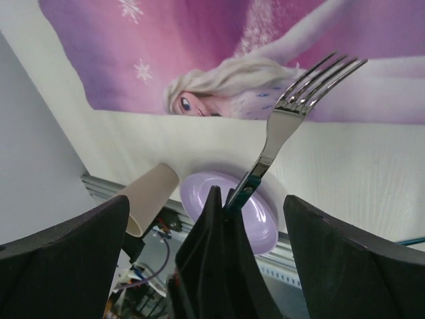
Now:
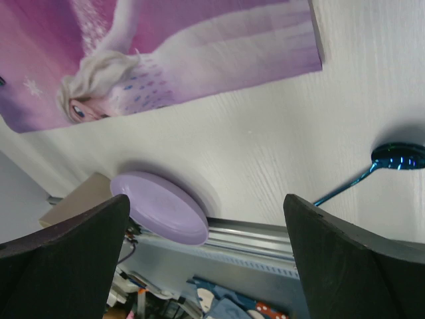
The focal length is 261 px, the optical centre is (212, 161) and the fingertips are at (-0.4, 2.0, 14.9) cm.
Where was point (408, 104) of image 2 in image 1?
out of view
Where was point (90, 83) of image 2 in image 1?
[223, 82]
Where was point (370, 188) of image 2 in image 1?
out of view
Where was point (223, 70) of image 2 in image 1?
[392, 104]
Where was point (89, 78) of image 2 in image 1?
[225, 78]
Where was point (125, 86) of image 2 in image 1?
[260, 93]
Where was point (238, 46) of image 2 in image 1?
out of view
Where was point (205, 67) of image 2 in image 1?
[371, 97]
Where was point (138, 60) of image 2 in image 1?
[294, 73]
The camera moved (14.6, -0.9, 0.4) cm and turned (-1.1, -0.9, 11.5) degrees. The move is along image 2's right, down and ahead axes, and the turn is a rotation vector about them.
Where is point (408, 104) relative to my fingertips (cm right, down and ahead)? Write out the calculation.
Match in image 1: out of view, so can't triangulate
Depth by eye ≈ 19.3 cm
Right of the camera ≈ 14.7 cm
Down from the camera ≈ -4.3 cm
Offset = (right, down, depth) − fingertips = (14.7, -4.3, 19.3) − (-0.4, 2.0, 14.9) = (15.1, -6.3, 4.4) cm
Between the fingers? no
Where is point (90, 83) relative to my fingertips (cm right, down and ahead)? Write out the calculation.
Match in image 1: (223, 82)
Lens distortion: small
Without the rotation = (223, 82) rotated by (1.1, 0.9, -11.5) degrees = (211, 75)
Parallax in x = 211 − 90 = 121 px
Pixels from centre = 211 − 212 = -1 px
Depth = (focal length × move right − pixels from centre × move ahead) ÷ parallax = (261 × 14.6 − (-1) × 0.4) ÷ 121 = (3810.6 − (-0.4)) ÷ 121 = 3811 ÷ 121 = 31.5 cm
Right of the camera = (x − centre x) × depth ÷ focal length = (90 − 212) × 31.5 ÷ 261 = -14.7 cm
Down from the camera = (y − centre y) × depth ÷ focal length = (83 − 161) × 31.5 ÷ 261 = -9.4 cm
Offset = (right, down, depth) − fingertips = (-14.7, -9.4, 31.5) − (-0.4, 2.0, 14.9) = (-14.3, -11.4, 16.6) cm
Between the fingers? no
